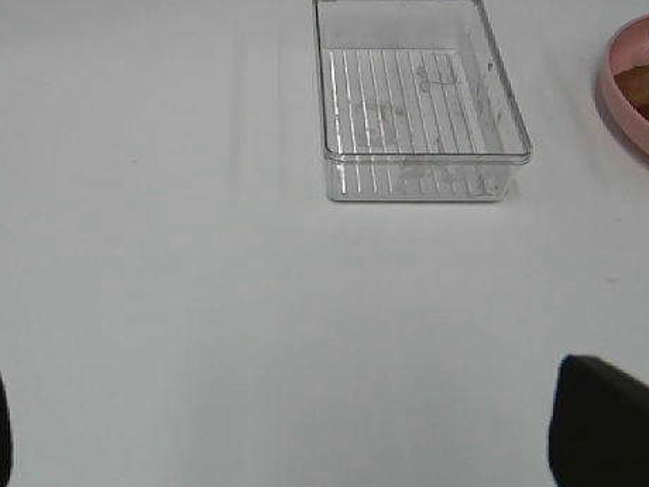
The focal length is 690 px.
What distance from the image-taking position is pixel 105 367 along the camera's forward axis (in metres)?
0.386

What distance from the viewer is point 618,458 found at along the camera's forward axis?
0.105m

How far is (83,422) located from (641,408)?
1.058ft

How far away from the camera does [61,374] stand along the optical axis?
38.2 centimetres

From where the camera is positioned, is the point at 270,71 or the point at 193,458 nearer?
the point at 193,458

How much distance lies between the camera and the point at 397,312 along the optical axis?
0.425 m

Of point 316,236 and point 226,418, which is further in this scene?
point 316,236

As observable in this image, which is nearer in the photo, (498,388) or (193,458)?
(193,458)

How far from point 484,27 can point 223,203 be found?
0.794ft

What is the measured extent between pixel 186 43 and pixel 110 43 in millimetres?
64

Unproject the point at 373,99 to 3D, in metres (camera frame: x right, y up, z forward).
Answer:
(0.038, 0.114, 0.552)

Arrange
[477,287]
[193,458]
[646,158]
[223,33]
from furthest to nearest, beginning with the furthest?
[223,33] → [646,158] → [477,287] → [193,458]

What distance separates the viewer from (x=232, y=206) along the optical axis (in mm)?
470

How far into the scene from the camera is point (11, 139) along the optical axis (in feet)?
1.626

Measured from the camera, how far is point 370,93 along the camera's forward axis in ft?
1.826

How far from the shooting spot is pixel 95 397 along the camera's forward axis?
37.5cm

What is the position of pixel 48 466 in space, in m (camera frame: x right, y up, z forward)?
(-0.140, -0.113, 0.349)

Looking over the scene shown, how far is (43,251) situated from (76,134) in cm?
11.0

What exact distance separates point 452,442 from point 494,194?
0.604 feet

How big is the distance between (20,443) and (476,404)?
242 millimetres

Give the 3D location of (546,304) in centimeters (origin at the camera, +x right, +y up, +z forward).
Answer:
(13.5, -3.7, 43.8)

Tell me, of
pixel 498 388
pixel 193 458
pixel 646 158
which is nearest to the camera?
pixel 193 458

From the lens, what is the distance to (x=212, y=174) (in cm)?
48.9
